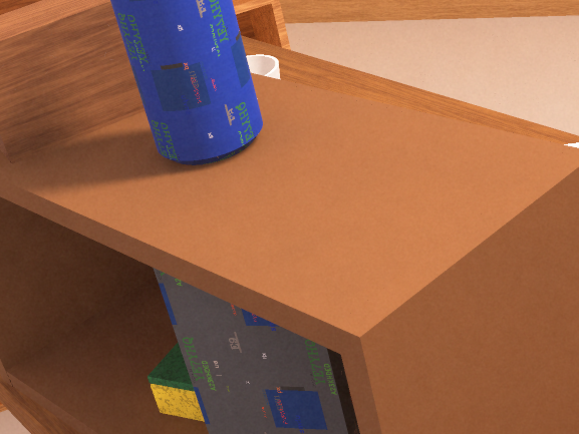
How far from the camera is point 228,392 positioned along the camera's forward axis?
635 millimetres

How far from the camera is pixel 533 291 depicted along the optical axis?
0.512 meters

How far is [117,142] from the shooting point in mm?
653

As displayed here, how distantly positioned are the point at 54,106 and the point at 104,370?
0.768 feet

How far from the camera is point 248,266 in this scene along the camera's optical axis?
0.501 meters

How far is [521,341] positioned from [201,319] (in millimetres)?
184

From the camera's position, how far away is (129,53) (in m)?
0.580

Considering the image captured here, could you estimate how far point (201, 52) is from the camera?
0.567m

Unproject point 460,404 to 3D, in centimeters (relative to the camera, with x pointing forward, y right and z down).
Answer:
(49.4, 7.7, 8.5)

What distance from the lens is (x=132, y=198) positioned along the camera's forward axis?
1.920ft

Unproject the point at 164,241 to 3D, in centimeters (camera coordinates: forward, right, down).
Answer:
(53.8, -6.1, 1.2)

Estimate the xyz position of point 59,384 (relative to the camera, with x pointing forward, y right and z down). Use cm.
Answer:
(80.8, -16.8, 12.3)

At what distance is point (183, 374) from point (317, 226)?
247 mm

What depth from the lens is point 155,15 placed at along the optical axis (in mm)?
555

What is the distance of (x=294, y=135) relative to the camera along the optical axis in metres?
0.609
